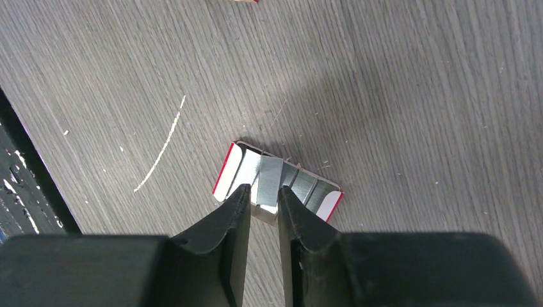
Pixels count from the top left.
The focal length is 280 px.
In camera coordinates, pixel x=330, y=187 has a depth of 16.6 centimetres.
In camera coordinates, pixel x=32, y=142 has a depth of 19.9 centimetres.
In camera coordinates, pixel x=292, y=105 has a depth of 15.9 centimetres.
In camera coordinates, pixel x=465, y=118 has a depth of 14.5 centimetres.
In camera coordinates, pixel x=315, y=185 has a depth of 16.2 centimetres.
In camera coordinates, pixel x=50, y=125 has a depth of 19.2 centimetres.
